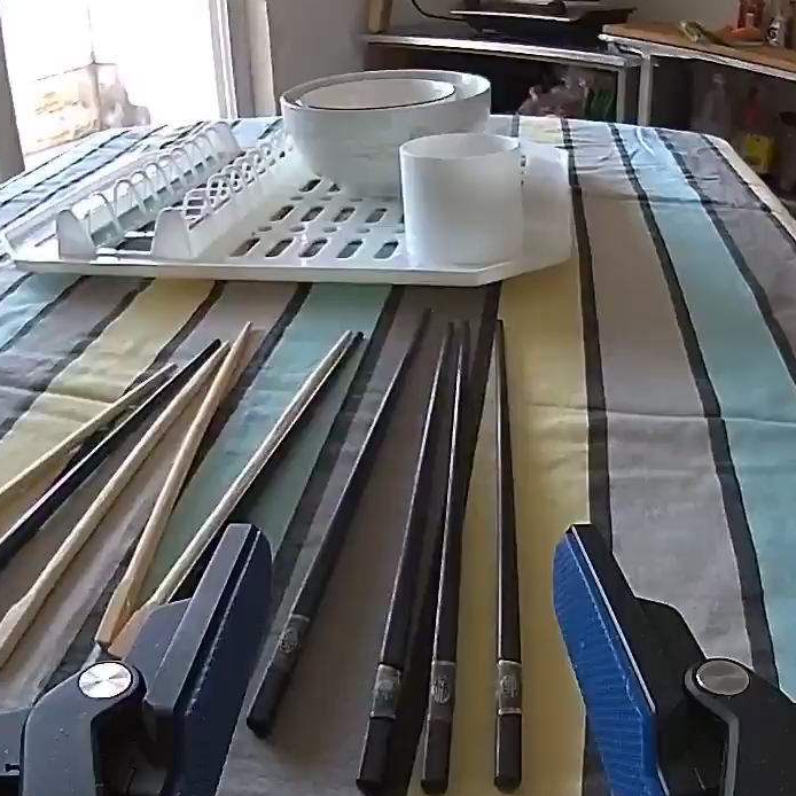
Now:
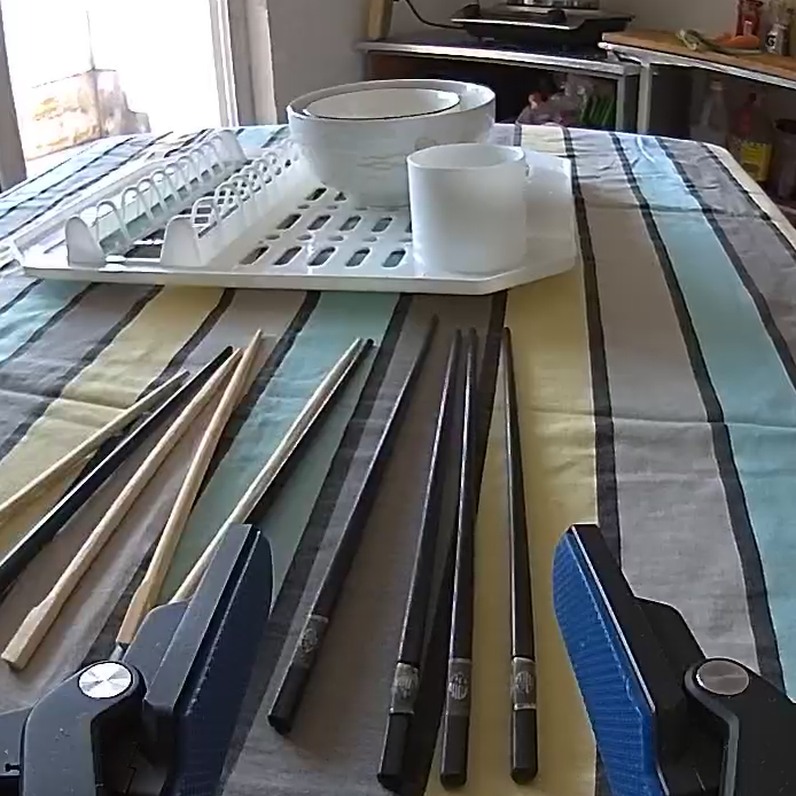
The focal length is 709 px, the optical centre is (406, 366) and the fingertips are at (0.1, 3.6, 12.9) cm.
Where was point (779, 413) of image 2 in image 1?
[778, 409]
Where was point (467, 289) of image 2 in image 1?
[460, 281]
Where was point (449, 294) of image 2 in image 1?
[441, 286]
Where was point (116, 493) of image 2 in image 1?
[99, 488]
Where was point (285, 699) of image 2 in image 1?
[263, 702]
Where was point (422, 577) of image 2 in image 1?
[407, 576]
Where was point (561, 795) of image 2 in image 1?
out of view
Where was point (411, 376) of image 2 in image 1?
[401, 369]
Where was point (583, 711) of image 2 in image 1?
[580, 712]
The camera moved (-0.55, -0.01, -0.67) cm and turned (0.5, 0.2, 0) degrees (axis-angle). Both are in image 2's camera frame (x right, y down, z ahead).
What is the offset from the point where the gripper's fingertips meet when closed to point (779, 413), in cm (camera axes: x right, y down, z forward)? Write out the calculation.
Match in image 1: (778, 409)
Lens distortion: too large to triangulate
Depth by eye ≈ 29.4 cm
Right of the camera ≈ 17.2 cm
Down from the camera ≈ 2.2 cm
From the fingertips = (right, down, depth) - fingertips = (17.2, 2.2, 29.4) - (0.1, 3.6, 12.9) = (17.1, -1.4, 16.5) cm
Between the fingers? no
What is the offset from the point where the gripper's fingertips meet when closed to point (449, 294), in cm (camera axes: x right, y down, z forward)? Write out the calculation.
Match in image 1: (441, 286)
Lens distortion: too large to triangulate
Depth by eye ≈ 37.2 cm
Right of the camera = (x - centre x) * depth / focal length = (449 - 406) * 37.2 / 709 = 2.3 cm
Down from the camera = (y - centre y) * depth / focal length = (294 - 366) * 37.2 / 709 = -3.8 cm
From the fingertips = (right, down, depth) - fingertips = (2.3, -3.8, 37.2) - (0.1, 3.6, 12.9) = (2.2, -7.4, 24.3) cm
Between the fingers? no
